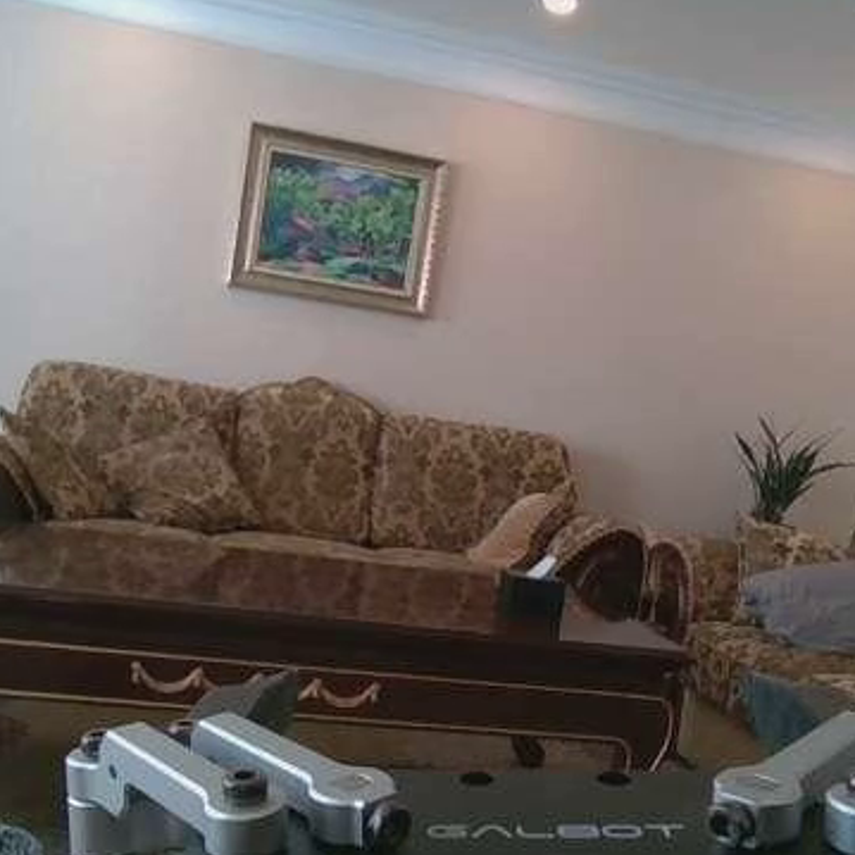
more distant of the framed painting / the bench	The framed painting.
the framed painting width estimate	79 cm.
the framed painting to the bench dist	243 cm.
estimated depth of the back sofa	345 cm.
